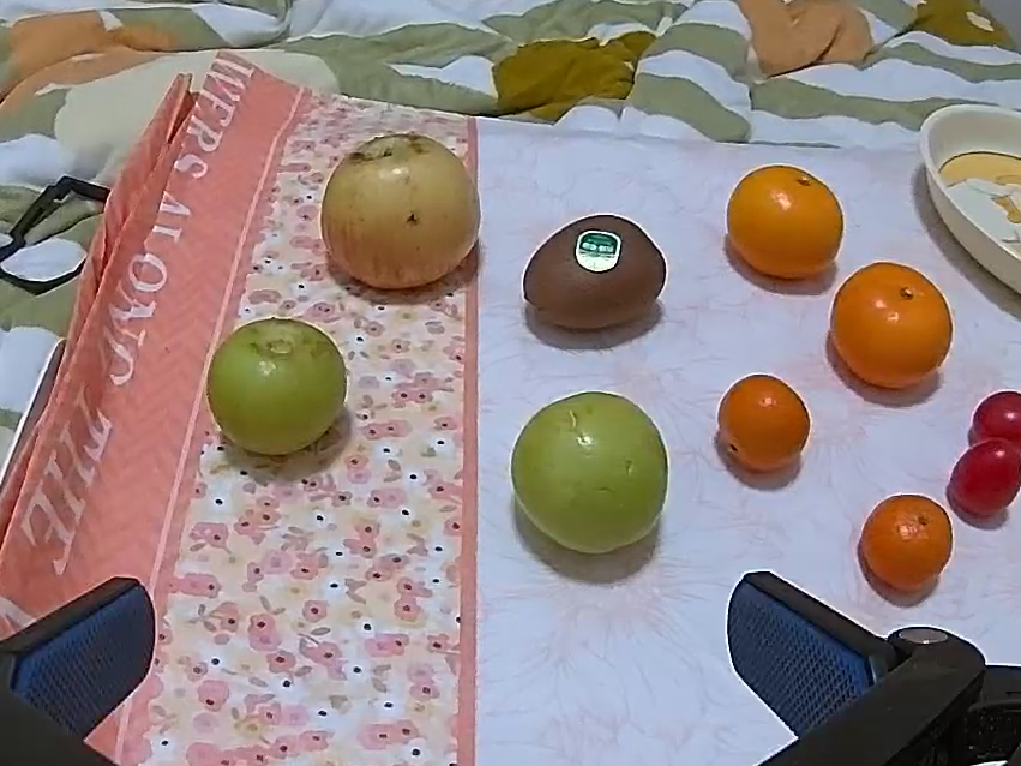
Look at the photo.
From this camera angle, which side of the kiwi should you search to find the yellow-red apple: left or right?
left
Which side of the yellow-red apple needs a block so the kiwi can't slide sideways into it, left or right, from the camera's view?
right
